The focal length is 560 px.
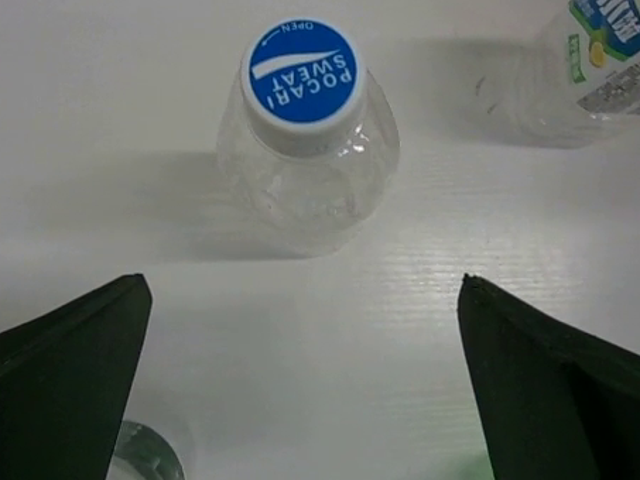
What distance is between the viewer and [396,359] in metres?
0.325

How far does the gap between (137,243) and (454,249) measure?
187 mm

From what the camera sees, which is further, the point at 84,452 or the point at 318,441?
the point at 318,441

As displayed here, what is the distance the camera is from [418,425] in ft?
1.056

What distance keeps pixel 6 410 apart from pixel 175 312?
0.779ft

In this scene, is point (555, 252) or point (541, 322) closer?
point (541, 322)

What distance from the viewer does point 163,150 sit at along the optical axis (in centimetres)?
32.8

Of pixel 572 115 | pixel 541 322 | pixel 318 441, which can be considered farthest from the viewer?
pixel 318 441

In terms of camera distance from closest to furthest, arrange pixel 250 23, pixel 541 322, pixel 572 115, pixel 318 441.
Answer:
pixel 541 322
pixel 572 115
pixel 318 441
pixel 250 23

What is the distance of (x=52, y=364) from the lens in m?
0.099

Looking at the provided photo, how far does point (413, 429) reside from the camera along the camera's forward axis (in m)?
0.321

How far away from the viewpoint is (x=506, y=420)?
112 millimetres

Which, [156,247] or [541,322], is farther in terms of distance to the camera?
[156,247]

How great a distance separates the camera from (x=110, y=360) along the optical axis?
0.412 ft

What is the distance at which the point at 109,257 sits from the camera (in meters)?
0.321

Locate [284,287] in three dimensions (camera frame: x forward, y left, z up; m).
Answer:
(0.325, 0.021, -0.027)

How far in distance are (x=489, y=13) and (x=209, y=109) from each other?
189 millimetres

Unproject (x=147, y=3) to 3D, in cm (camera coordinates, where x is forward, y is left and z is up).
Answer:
(33.7, 10.7, 14.7)

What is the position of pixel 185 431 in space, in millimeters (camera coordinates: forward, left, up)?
(314, 75, -107)

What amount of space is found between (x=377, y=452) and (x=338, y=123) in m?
0.246

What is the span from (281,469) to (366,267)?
124mm

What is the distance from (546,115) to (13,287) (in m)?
0.318

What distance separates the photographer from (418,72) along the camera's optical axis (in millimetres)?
343
